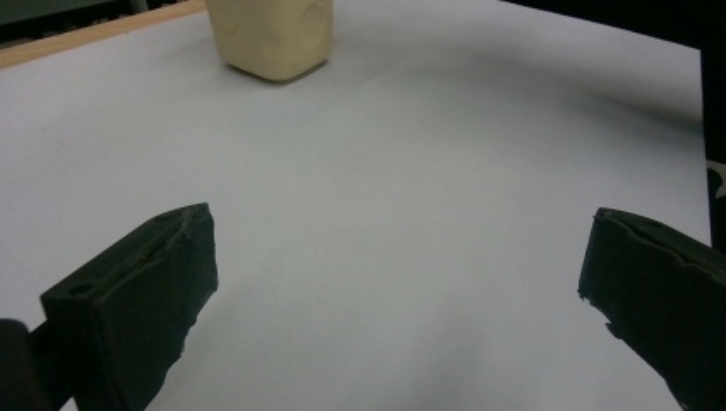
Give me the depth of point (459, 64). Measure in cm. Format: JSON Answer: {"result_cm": 37}
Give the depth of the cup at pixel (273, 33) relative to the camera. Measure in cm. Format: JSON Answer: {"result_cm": 28}
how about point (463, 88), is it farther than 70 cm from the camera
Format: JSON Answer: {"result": false}
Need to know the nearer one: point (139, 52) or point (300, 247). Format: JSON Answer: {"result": "point (300, 247)"}
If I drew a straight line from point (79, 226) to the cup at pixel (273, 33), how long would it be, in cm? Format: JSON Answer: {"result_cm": 18}
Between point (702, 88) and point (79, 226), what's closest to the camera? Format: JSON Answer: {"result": "point (79, 226)"}
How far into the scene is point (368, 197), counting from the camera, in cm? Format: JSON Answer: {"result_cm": 22}
